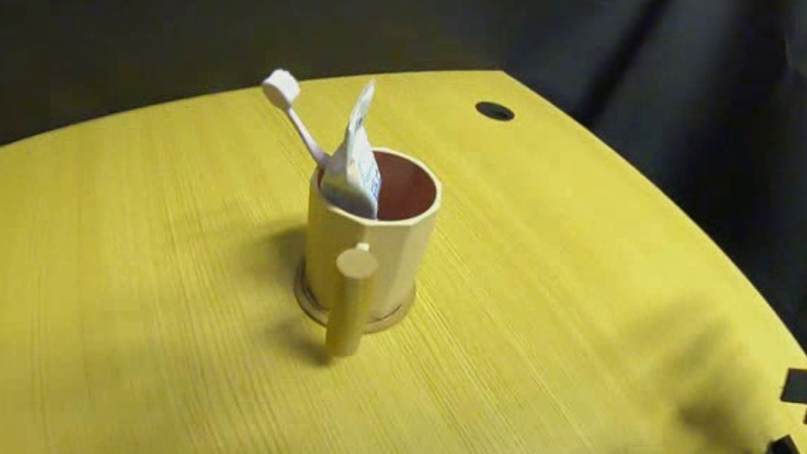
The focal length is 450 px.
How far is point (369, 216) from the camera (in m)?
0.246
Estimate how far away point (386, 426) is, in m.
0.273
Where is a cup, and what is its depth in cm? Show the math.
Position in the image: (397, 231)
Endpoints: (307, 228), (425, 248)
Apparent size = sqrt((425 - 307)**2 + (248 - 228)**2) = 120 px
Real size ~ 7.1 cm
Depth = focal length * real size / apparent size = 450 * 7.1 / 120 = 26.6 cm
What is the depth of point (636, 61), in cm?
58.5
